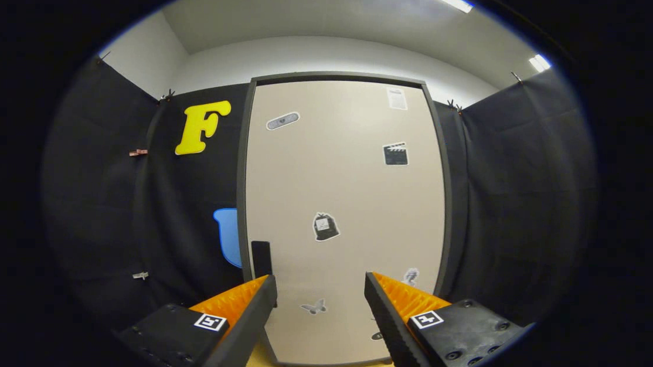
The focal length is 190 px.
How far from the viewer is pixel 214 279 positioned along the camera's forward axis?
0.659m

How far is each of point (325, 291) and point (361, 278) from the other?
0.069 m

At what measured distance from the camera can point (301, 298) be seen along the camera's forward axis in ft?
0.946

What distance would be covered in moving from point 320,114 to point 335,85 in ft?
0.286

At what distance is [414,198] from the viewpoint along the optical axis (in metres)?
0.310

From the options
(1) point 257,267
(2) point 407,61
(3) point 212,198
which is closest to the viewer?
(1) point 257,267

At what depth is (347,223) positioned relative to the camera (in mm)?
306

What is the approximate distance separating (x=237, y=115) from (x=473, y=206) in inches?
55.72

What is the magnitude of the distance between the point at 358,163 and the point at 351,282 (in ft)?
0.785

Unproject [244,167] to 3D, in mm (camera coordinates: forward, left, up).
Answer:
(318, 145, 33)

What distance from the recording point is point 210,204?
2.371 ft

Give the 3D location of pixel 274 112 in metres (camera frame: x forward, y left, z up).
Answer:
(0.331, 0.096, 0.155)

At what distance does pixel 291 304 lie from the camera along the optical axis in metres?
0.286

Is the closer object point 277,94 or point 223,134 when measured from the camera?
point 277,94

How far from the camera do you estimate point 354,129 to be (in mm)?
326

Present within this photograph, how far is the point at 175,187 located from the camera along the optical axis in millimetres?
705

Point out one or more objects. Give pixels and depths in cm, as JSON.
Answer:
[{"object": "tall beige shoe cabinet", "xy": [346, 210], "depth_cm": 30.8}, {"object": "small black handle", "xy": [260, 258], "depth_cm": 29.3}]

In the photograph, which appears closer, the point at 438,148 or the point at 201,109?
the point at 438,148
